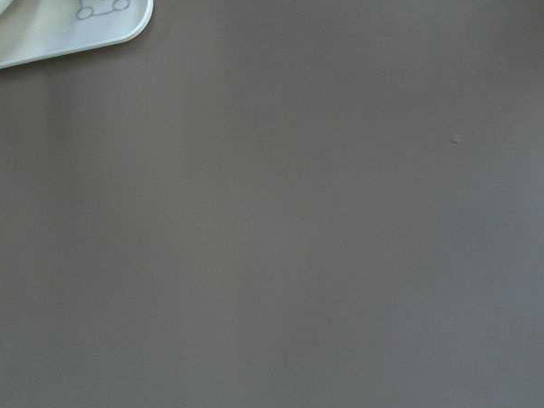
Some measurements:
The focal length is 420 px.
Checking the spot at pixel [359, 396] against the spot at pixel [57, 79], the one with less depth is the spot at pixel [359, 396].
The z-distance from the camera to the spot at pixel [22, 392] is 412 mm.
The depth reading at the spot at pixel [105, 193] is 398 mm.
